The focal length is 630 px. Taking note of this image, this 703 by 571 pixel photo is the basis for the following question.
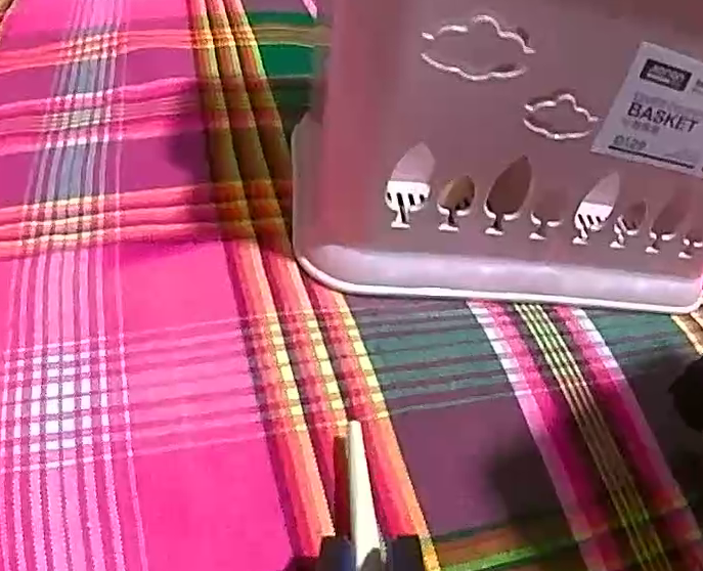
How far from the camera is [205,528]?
12.5 centimetres

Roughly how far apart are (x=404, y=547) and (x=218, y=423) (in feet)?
0.186

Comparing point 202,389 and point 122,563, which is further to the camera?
point 202,389

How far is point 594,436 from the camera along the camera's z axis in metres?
0.157

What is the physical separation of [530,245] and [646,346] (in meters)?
0.051

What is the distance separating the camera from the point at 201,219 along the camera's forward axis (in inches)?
7.65

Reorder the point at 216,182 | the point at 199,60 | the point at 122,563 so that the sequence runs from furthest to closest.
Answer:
the point at 199,60
the point at 216,182
the point at 122,563

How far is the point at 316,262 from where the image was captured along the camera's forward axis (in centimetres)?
18.2

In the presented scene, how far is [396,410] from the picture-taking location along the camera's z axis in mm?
154

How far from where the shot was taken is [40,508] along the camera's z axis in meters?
0.122

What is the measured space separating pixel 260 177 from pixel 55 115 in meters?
0.095

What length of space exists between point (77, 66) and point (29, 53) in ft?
0.115

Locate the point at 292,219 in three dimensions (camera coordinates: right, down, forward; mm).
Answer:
(-19, -21, 200)

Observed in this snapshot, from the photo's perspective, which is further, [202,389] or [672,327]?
[672,327]

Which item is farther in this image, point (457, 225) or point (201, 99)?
point (201, 99)

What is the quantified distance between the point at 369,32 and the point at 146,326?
9.3 centimetres

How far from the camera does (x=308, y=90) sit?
26.1cm

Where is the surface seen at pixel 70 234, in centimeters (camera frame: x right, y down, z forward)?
(-8.7, -1.8, 18.3)

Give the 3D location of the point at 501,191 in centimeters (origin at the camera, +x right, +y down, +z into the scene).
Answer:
(4.0, -2.6, 16.6)

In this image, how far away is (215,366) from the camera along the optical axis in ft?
0.508

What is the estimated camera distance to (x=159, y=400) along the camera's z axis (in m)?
0.146

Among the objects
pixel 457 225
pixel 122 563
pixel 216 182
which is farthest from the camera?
pixel 216 182

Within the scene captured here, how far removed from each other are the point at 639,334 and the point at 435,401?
7.8 centimetres
